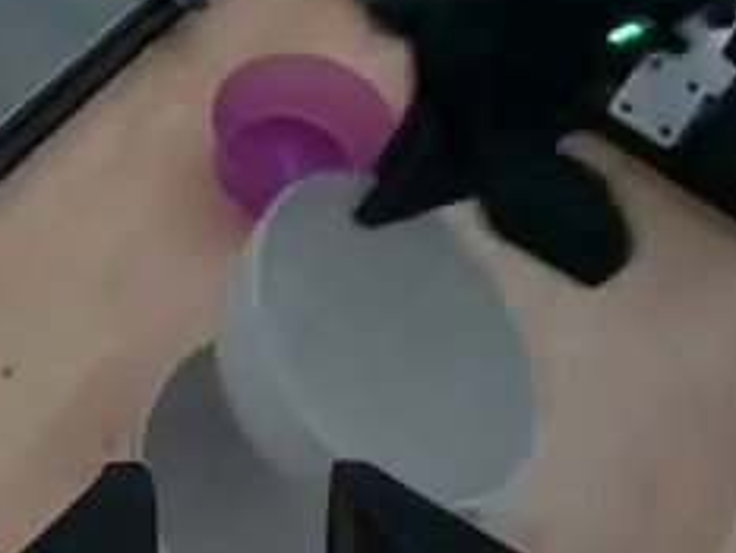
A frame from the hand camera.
The camera depth at pixel (567, 308) is 702 mm.
Weighing pixel (191, 513) against pixel (592, 510) for camera distance, the nearer is pixel (191, 513).
Comparing pixel (244, 532) and pixel (683, 478), the smaller distance from the camera belongs to pixel (244, 532).
